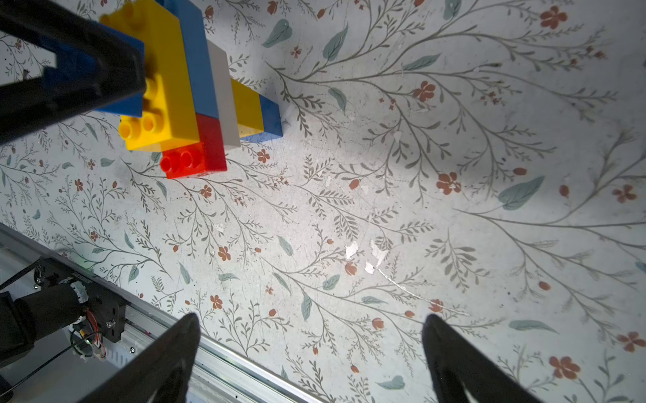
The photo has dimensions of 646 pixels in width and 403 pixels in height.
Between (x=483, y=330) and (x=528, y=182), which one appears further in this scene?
(x=483, y=330)

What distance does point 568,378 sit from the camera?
0.182 metres

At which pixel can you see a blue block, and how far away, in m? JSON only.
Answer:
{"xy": [195, 87], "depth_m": 0.131}

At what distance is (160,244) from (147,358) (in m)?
0.285

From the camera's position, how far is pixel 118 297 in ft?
1.135

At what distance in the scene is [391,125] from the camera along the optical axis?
0.668 ft

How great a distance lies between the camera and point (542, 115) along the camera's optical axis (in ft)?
0.559

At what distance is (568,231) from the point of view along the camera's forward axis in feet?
0.566

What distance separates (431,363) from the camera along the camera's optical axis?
0.090m

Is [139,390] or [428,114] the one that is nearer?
[139,390]

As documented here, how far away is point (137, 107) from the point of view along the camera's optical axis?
0.109 metres

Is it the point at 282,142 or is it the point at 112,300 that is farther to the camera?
the point at 112,300

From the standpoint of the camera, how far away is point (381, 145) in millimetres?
208

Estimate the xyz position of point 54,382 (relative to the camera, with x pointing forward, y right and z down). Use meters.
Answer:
(0.432, -0.495, 0.332)

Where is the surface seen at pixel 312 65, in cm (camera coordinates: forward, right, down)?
(22.0, -0.1, -11.9)

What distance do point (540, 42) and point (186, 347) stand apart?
281mm

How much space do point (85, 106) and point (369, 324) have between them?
0.255 m

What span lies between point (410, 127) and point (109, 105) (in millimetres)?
203
